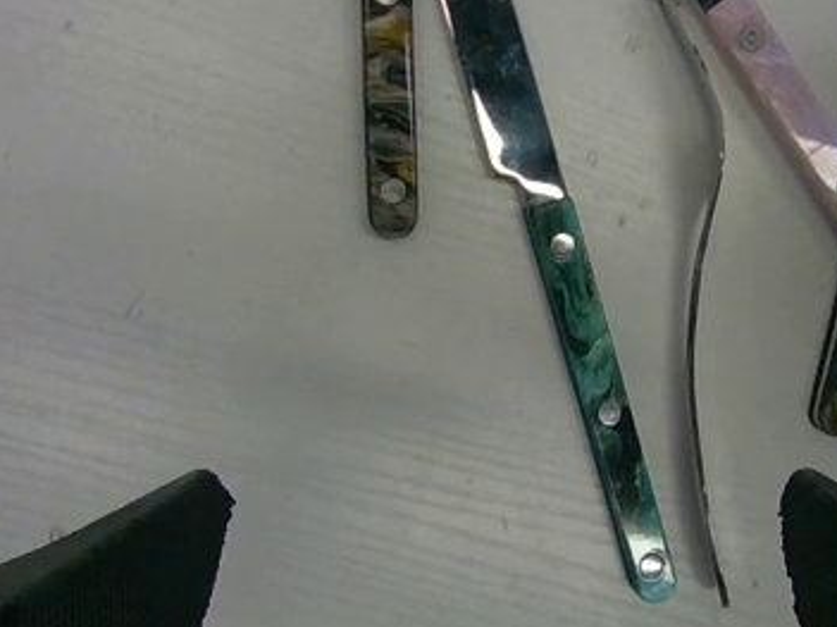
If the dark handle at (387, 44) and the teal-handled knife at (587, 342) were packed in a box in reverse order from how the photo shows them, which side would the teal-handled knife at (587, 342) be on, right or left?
Left.
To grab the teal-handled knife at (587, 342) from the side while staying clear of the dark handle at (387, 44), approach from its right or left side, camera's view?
Right.
